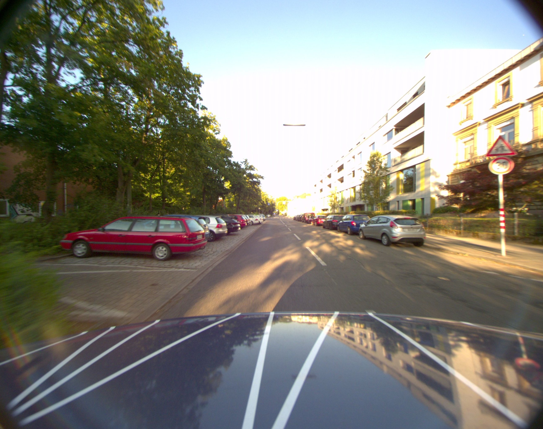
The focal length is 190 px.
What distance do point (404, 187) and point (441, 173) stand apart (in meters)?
5.54

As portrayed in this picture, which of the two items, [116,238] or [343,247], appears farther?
[343,247]

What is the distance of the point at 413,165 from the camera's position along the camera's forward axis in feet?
69.4

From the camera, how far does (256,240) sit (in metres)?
12.2

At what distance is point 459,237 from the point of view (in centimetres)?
1146

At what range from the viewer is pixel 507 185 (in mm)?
9022

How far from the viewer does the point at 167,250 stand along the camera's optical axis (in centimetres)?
608

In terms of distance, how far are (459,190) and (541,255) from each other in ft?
18.2

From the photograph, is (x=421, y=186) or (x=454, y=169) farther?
(x=421, y=186)

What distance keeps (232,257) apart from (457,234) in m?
13.4

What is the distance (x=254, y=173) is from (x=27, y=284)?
3227 centimetres

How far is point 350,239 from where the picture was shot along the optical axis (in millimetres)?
11905

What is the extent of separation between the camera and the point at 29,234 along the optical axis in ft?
21.0

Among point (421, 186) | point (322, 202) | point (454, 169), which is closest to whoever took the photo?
point (454, 169)

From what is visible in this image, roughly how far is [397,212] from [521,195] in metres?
9.57

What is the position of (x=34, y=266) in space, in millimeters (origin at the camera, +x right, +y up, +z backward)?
(-2749, -570, -2199)

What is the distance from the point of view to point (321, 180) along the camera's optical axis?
65.1 metres

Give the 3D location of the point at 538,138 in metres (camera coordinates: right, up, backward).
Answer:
(17.29, 5.04, -12.39)

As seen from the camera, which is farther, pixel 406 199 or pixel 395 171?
pixel 395 171

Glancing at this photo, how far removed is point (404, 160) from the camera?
22.8m

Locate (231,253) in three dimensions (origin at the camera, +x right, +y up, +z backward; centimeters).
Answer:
(-191, -168, -880)

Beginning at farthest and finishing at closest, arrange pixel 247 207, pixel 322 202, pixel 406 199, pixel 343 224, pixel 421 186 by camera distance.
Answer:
pixel 322 202 > pixel 247 207 > pixel 406 199 > pixel 421 186 > pixel 343 224

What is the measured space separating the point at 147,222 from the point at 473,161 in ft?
78.4
